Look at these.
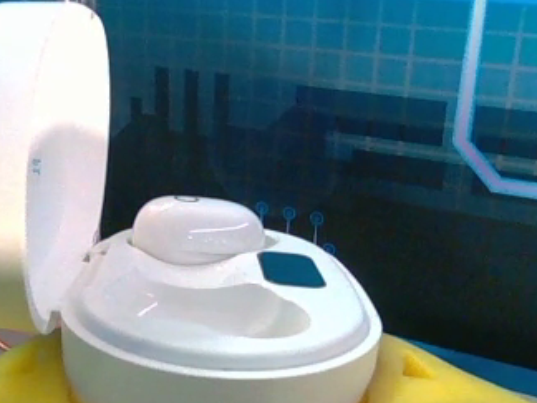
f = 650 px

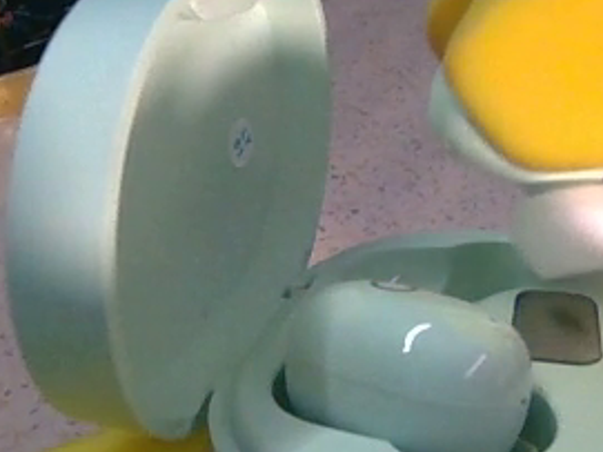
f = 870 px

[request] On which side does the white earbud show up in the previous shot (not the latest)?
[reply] left
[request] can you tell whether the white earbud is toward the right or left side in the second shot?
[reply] right
